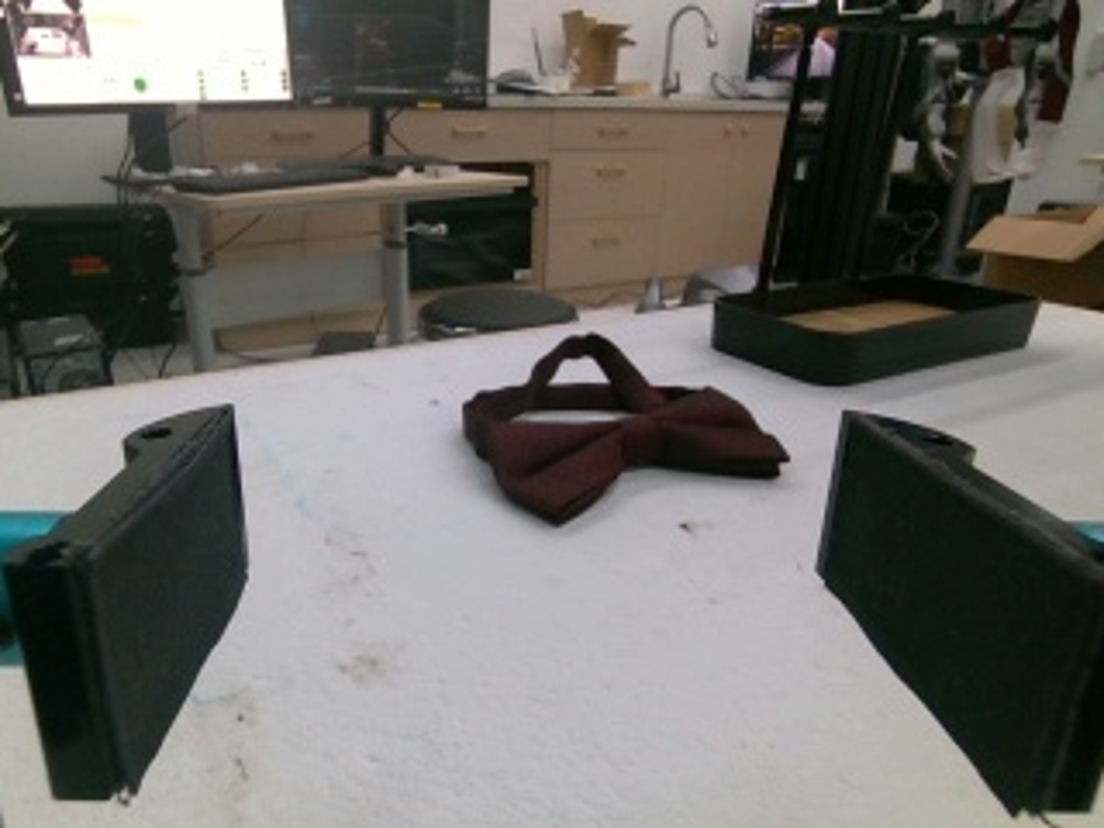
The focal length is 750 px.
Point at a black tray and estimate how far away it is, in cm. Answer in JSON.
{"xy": [857, 336], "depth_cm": 39.1}
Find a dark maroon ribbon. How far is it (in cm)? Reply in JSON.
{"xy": [684, 429], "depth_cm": 30.3}
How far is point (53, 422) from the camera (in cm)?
35.7
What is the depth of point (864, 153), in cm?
304.0
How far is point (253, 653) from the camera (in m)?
0.203
